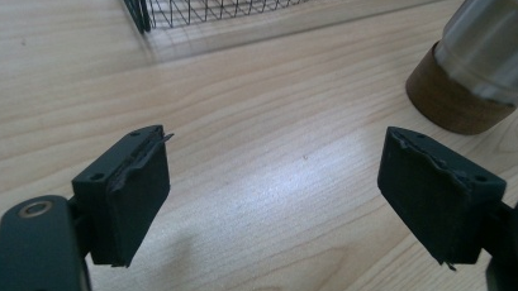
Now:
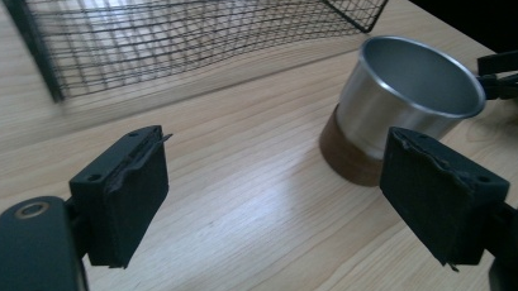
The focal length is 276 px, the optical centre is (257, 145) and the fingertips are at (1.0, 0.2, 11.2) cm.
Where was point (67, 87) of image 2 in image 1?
[153, 22]
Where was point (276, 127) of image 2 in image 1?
[359, 71]
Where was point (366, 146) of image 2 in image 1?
[477, 82]
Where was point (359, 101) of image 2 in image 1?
[480, 27]
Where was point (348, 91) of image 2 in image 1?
[465, 18]
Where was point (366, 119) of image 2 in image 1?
[486, 47]
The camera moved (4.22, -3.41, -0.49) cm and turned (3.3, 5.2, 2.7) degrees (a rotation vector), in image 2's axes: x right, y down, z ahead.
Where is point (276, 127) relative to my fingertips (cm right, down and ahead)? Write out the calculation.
In image 1: (359, 71)
Lens distortion: small
Corrected for the turn = (359, 71) rotated by (-3.3, -5.2, -2.7) degrees = (327, 86)
Shift in x = 327 - 276 = 51 px
Pixels from centre = 327 - 257 = 70 px
Depth = (focal length * move right - pixels from centre * move ahead) / shift = (276 * 4.22 - 70 * (-0.49)) / 51 = (1164.72 - (-34.3)) / 51 = 1199.02 / 51 = 23.5 cm
Right of the camera = (x - centre x) * depth / focal length = (276 - 257) * 23.5 / 276 = 1.6 cm
Down from the camera = (y - centre y) * depth / focal length = (127 - 145) * 23.5 / 276 = -1.5 cm
From the fingertips = (right, down, depth) - fingertips = (1.6, -1.5, 23.5) - (1.0, 0.2, 11.2) = (0.6, -1.7, 12.3) cm
Between the fingers? no
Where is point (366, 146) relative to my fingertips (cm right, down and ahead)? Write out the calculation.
In image 1: (477, 82)
Lens distortion: small
Corrected for the turn = (477, 82) rotated by (-3.3, -5.2, -2.7) degrees = (434, 93)
Shift in x = 434 - 366 = 68 px
Pixels from centre = 434 - 257 = 177 px
Depth = (focal length * move right - pixels from centre * move ahead) / shift = (276 * 4.22 - 177 * (-0.49)) / 68 = (1164.72 - (-86.73)) / 68 = 1251.45 / 68 = 18.4 cm
Right of the camera = (x - centre x) * depth / focal length = (366 - 257) * 18.4 / 276 = 7.3 cm
Down from the camera = (y - centre y) * depth / focal length = (146 - 145) * 18.4 / 276 = 0.1 cm
From the fingertips = (right, down, depth) - fingertips = (7.3, 0.1, 18.4) - (1.0, 0.2, 11.2) = (6.3, -0.1, 7.2) cm
Between the fingers? no
